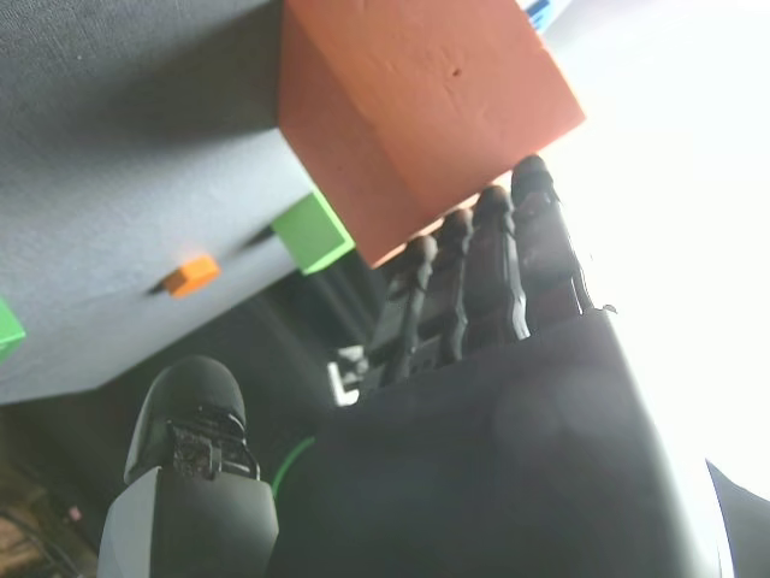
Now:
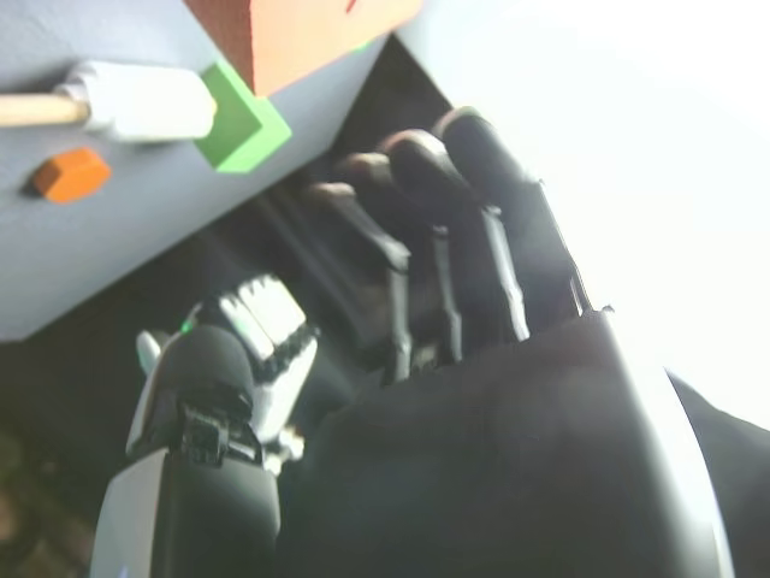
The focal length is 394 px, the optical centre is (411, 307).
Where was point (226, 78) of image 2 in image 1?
[320, 204]
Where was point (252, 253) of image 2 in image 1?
[298, 313]
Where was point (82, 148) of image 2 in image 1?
[204, 257]
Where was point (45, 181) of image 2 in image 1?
[172, 285]
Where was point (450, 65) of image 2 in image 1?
hidden
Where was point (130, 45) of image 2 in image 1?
[262, 194]
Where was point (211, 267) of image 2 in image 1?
[261, 325]
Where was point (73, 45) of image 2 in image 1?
[227, 202]
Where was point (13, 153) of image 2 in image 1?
[159, 268]
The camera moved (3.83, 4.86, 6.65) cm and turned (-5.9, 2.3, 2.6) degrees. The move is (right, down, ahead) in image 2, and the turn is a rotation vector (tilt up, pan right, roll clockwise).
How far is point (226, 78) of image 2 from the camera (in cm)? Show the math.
Same point in image 1: (320, 204)
Lens distortion: small
With the camera's turn undone = (320, 204) rotated by (5.9, -2.3, -2.6) degrees = (294, 163)
Disparity in y = 163 - 78 = 85 px
Pixels from centre = 163 - 307 = -144 px
Depth = (focal length × move down - pixels from centre × move ahead) / disparity = (394 × 4.86 - (-144) × 6.65) / 85 = (1914.84 - (-957.6)) / 85 = 2872.44 / 85 = 33.8 cm
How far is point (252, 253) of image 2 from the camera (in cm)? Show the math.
Same point in image 1: (298, 313)
Lens distortion: small
With the camera's turn undone = (298, 313) rotated by (5.9, -2.3, -2.6) degrees = (280, 278)
Disparity in x = 280 - 252 = 28 px
Pixels from centre = 280 - 411 = -131 px
Depth = (focal length × move right - pixels from centre × move ahead) / disparity = (394 × 3.83 - (-131) × 6.65) / 28 = (1509.02 - (-871.15)) / 28 = 2380.17 / 28 = 85.0 cm
